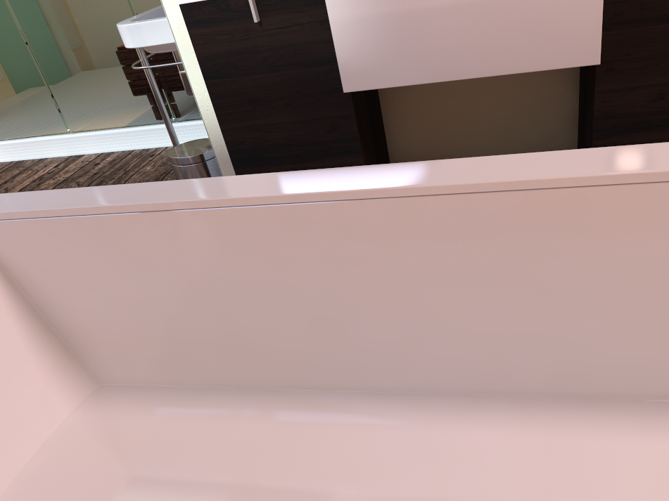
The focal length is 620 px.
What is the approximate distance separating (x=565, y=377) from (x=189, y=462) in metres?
0.61

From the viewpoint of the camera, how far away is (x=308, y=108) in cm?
177

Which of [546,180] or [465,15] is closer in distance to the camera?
[546,180]

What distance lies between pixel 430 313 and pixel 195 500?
1.50ft

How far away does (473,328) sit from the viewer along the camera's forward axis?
97cm

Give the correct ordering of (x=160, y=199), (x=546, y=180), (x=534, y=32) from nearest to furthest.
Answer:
(x=546, y=180), (x=160, y=199), (x=534, y=32)

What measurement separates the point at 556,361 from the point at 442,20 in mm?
898

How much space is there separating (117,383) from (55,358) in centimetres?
12

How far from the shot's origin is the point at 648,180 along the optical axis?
78 centimetres

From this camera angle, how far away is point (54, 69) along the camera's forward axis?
3479 millimetres

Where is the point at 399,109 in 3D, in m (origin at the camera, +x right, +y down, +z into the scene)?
(0.22, -0.47, 2.10)

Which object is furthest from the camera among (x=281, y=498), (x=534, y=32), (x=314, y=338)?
(x=534, y=32)

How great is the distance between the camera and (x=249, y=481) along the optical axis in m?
0.94

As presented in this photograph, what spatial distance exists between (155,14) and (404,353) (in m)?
2.10

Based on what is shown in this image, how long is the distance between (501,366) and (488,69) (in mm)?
836

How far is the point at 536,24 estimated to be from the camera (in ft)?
4.77

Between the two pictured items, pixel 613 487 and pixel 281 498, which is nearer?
pixel 613 487

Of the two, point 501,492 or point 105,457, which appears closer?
point 501,492

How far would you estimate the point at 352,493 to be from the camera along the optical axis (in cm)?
89

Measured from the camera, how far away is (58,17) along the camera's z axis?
3.31 meters

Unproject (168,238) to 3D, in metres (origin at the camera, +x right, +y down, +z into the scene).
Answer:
(-0.27, -0.02, 1.01)

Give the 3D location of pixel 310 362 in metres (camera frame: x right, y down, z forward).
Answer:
(-0.04, 0.19, 1.08)

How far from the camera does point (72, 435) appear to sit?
43.5 inches
